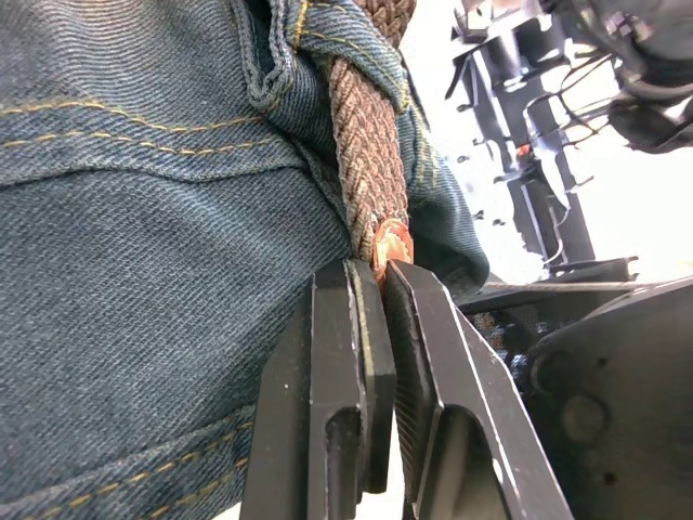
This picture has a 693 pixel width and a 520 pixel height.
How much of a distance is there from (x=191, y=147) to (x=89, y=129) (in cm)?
2.1

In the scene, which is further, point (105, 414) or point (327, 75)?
point (327, 75)

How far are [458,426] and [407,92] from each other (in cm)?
8.2

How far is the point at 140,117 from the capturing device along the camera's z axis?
0.094 meters

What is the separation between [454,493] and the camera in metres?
0.062

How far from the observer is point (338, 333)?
6.6 centimetres

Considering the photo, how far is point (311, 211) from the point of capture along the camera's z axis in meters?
0.113

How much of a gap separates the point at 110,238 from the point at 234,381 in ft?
0.122

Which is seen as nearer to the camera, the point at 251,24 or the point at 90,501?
the point at 90,501

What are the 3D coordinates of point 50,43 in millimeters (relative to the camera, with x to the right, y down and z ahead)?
(-58, -42, 85)

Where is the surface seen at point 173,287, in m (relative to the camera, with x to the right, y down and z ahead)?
(-0.034, 0.006, 0.087)

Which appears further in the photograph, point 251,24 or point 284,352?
point 251,24

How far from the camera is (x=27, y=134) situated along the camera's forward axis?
0.077 metres

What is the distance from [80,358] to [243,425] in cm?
3.3

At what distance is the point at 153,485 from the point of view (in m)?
0.073

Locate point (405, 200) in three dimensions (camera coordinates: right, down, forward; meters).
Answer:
(0.015, -0.013, 0.098)

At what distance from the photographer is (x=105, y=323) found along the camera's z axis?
0.078 m

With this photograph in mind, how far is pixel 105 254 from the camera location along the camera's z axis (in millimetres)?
81

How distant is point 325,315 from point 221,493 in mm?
44

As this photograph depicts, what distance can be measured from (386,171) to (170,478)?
0.074 m

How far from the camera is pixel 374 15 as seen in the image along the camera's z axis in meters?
0.114
